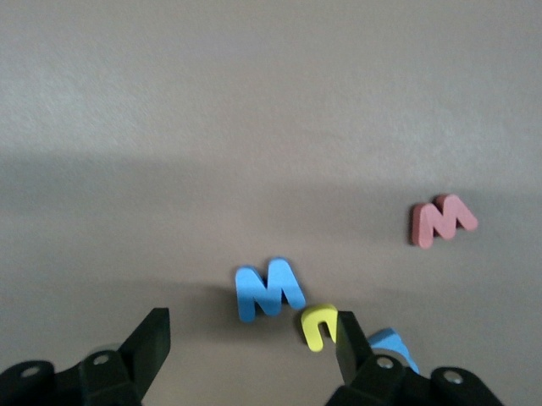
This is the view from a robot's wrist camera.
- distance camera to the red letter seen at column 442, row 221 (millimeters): 184
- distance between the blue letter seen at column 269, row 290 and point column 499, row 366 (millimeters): 156
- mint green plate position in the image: no mint green plate in view
